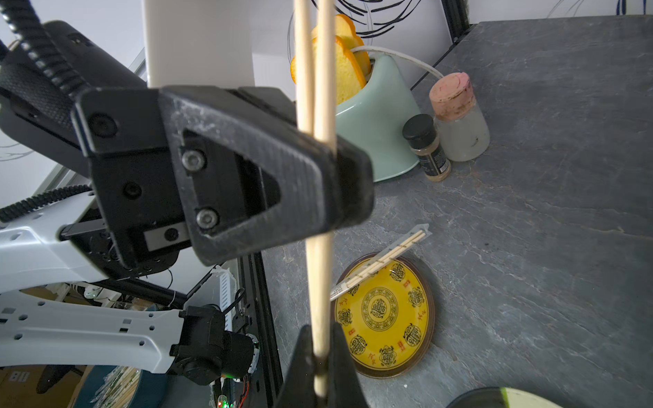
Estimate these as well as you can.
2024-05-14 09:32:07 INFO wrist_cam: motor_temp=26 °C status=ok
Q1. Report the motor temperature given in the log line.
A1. 26 °C

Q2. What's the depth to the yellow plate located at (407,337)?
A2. 0.289 metres

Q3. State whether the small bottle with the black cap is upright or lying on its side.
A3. The small bottle is standing upright.

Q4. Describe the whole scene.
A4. A black robot gripper holds a pair of light wooden sticks above a dark grey, stone-like surface. On the surface are a yellow patterned plate with wrapped chopsticks across it, a small black-capped bottle, a jar with a pinkish top and a pale green container with orange-yellow pieces above it. White and black robot arm parts and cables are visible on the left.

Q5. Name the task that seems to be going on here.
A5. Robot handling chopsticks

